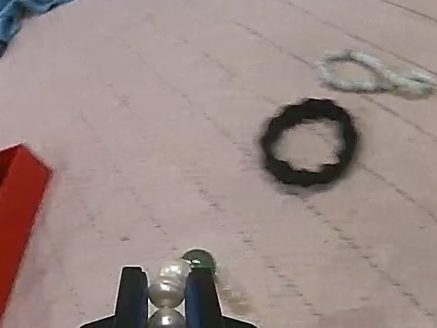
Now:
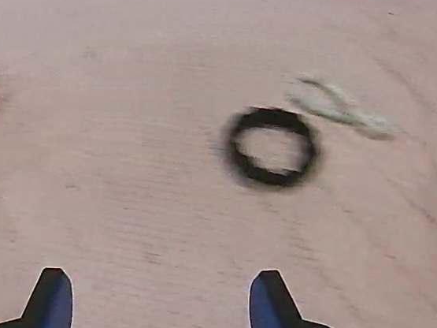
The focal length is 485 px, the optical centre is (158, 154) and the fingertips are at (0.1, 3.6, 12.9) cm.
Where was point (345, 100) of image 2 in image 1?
[378, 66]
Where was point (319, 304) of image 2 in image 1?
[376, 306]
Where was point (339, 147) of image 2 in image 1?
[380, 120]
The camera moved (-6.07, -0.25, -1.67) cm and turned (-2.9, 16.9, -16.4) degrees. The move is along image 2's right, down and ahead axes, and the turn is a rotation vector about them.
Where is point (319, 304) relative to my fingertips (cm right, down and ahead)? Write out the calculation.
In image 1: (376, 306)
Lens distortion: noticeable, but triangulation still works here
Corrected for the turn = (376, 306) rotated by (2.9, -16.9, 16.4) degrees = (177, 301)
Disparity in x = 177 - 319 = -142 px
Pixels from centre = 177 - 158 = 19 px
Depth = (focal length * move right - pixels from centre * move ahead) / disparity = (485 * (-6.07) - 19 * (-1.67)) / (-142) = (-2943.95 - (-31.73)) / (-142) = -2912.22 / (-142) = 20.5 cm
Right of the camera: about 7.3 cm
Down from the camera: about 6.9 cm
From the fingertips = (right, down, depth) - fingertips = (7.3, 6.9, 20.5) - (0.1, 3.6, 12.9) = (7.2, 3.3, 7.6) cm
Between the fingers? no
